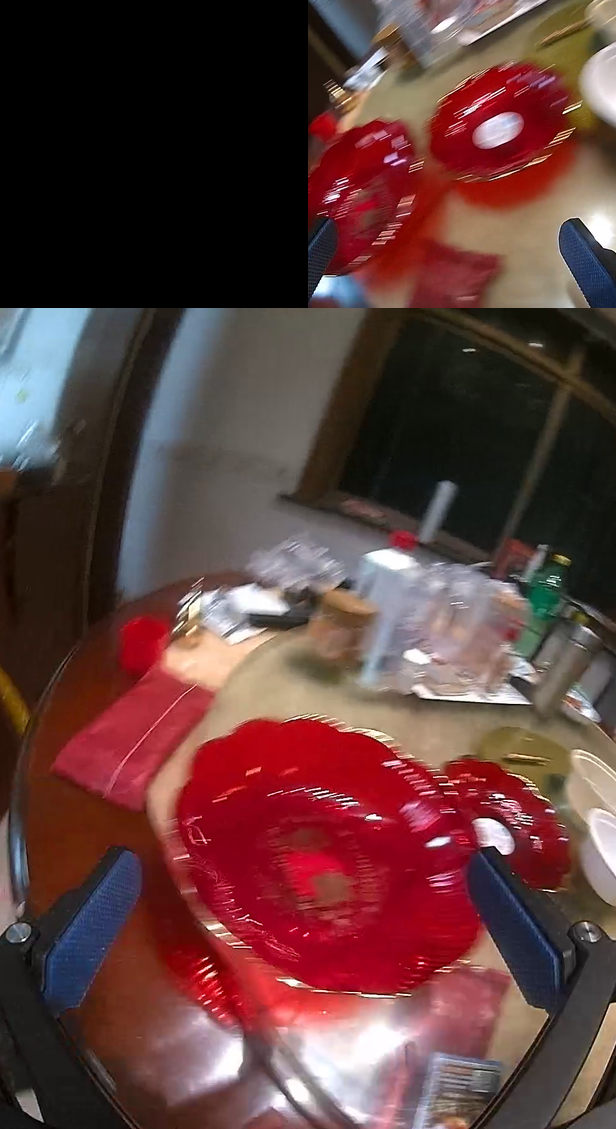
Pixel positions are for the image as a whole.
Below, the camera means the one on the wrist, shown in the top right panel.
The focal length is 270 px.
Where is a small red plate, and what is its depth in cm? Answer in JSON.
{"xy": [501, 124], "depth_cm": 27.7}
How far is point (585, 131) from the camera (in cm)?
23.7
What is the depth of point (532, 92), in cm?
27.1
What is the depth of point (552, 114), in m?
0.23
